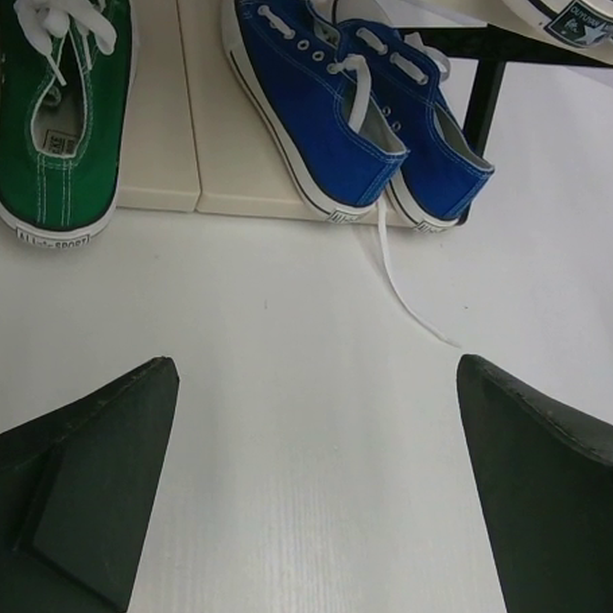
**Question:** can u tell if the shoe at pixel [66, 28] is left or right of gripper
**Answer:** left

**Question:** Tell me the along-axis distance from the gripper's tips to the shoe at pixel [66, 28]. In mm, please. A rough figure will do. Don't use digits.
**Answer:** two hundred seventeen millimetres

